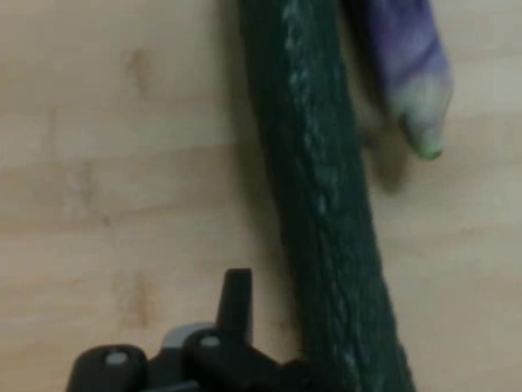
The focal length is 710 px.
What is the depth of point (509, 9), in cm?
31.4
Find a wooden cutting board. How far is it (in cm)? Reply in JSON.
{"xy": [54, 117], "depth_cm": 29.5}
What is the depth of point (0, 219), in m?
0.283
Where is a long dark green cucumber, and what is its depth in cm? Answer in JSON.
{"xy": [311, 139], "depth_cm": 26.1}
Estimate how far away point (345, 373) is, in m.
0.244
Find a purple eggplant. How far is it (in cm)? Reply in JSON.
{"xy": [382, 13], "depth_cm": 27.7}
